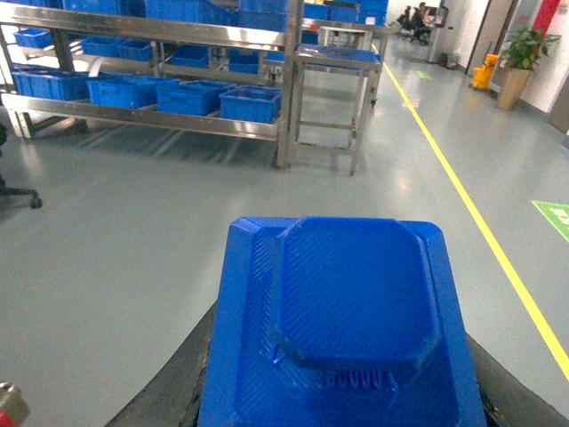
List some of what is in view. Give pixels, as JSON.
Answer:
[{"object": "bottom shelf", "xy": [178, 124]}]

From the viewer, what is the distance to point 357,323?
2.47 inches

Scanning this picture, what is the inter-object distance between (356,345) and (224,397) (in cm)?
2.4

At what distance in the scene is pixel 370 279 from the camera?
2.63 inches

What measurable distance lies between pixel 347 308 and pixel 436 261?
21 millimetres

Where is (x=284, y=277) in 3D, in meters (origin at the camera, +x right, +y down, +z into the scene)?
(-0.002, 0.010, 0.065)

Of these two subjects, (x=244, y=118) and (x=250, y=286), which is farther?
(x=244, y=118)

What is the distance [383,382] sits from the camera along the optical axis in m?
0.06

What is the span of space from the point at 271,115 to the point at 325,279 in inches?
93.65

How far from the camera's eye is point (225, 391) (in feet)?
0.20

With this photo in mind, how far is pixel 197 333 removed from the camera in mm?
71

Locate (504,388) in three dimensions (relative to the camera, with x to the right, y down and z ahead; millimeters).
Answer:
(39, 30, 65)

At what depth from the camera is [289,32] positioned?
2.11 metres

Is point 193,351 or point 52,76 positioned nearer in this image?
point 193,351

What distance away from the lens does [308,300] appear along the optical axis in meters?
0.06

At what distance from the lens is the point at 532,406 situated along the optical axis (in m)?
0.06

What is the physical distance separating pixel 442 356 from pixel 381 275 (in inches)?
0.74
